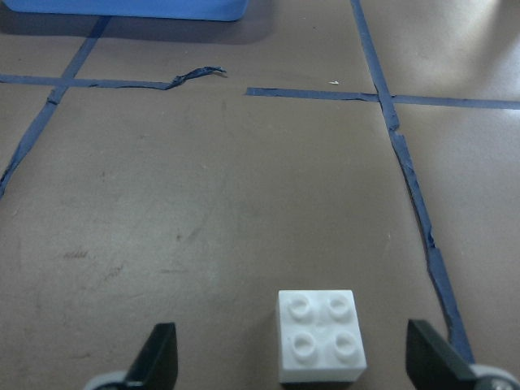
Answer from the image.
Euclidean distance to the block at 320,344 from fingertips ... 2 cm
